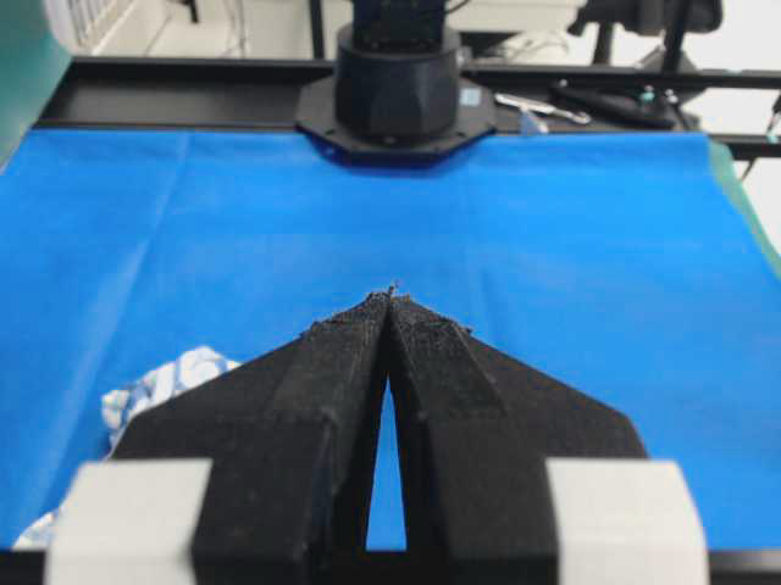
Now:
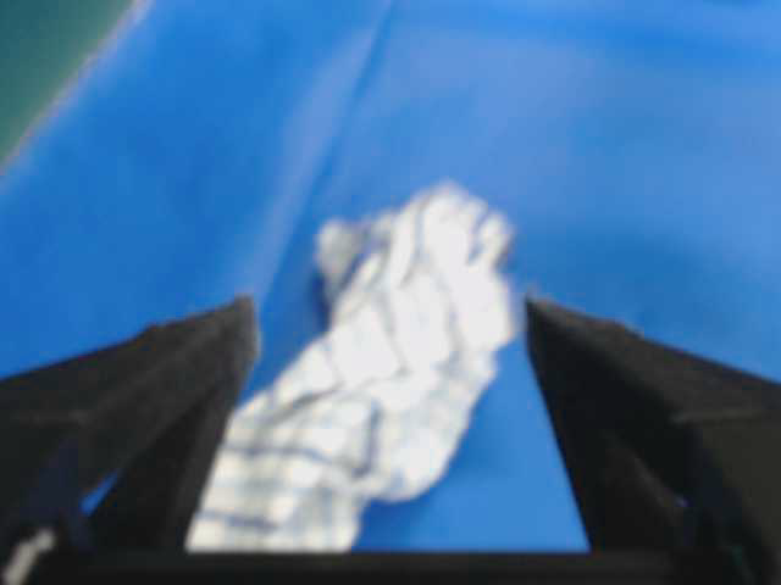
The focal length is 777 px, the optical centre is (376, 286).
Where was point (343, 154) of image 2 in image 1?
[128, 334]
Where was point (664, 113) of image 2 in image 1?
[384, 271]
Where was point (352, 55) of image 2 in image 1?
[132, 262]
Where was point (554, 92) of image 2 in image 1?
[299, 267]
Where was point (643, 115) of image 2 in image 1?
[368, 274]
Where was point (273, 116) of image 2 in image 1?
[66, 315]
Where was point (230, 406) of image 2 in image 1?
on the gripper
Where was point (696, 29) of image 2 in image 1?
[403, 212]
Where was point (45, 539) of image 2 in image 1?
on the gripper
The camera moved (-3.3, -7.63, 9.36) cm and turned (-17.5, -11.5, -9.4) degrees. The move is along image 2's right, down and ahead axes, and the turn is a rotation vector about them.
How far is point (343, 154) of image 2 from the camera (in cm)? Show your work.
Same point in image 1: (128, 334)
Lens distortion: small
Corrected for the turn = (128, 334) rotated by (17.5, 11.5, 9.4) degrees = (302, 67)
Shift in y = 67 − 154 = -87 px
Pixels from centre = 67 − 286 = -219 px
Depth = (focal length × move down − pixels from centre × move ahead) / shift = (777 × (-7.63) − (-219) × 9.36) / (-87) = (-5928.51 − (-2049.84)) / (-87) = -3878.67 / (-87) = 44.6 cm
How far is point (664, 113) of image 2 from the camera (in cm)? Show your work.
Same point in image 1: (384, 271)
Lens distortion: small
Corrected for the turn = (384, 271) rotated by (17.5, 11.5, 9.4) degrees = (571, 37)
Shift in x = 571 − 664 = -93 px
Pixels from centre = 571 − 376 = 195 px
Depth = (focal length × move right − pixels from centre × move ahead) / shift = (777 × (-3.3) − 195 × 9.36) / (-93) = (-2564.1 − 1825.2) / (-93) = -4389.3 / (-93) = 47.2 cm
